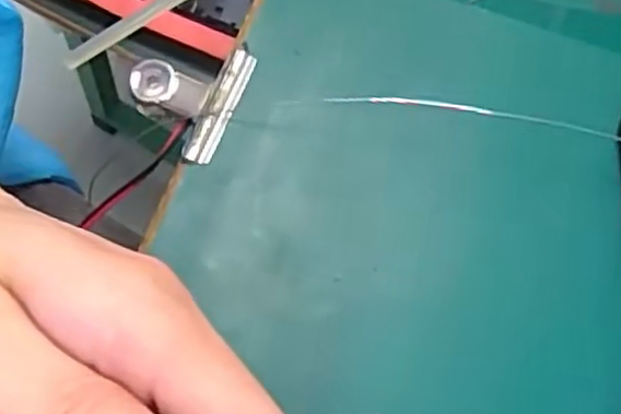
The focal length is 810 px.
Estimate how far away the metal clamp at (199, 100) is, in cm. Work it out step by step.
Edges: (128, 77), (251, 77)
True size ≈ 5.0 cm
Size in pixels = 251 - 128 = 123 px
Distance from the camera = focal length · true size / size in pixels = 810 · 5.0 / 123 = 32.9 cm
